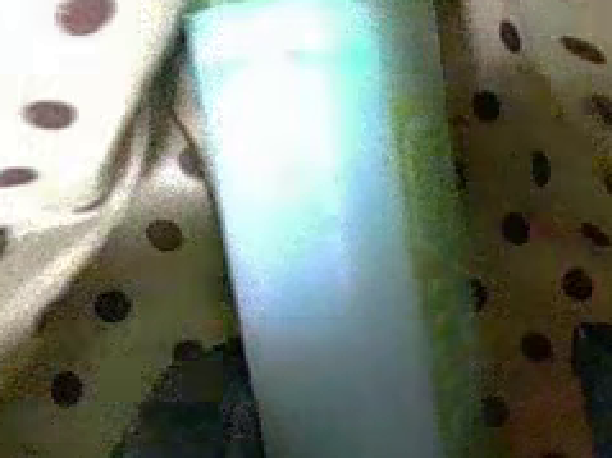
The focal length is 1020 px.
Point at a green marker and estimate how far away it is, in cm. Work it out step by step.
Pixel: (339, 333)
Edge pixels: (233, 294), (464, 265)
Apparent span = √((464 − 233)² + (294 − 265)²) = 233 px
True span ≈ 2.0 cm
Depth = focal length × true span / apparent span = 1020 × 2.0 / 233 = 8.8 cm
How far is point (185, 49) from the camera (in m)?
0.089
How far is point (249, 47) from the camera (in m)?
0.081
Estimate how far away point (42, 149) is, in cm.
8.4
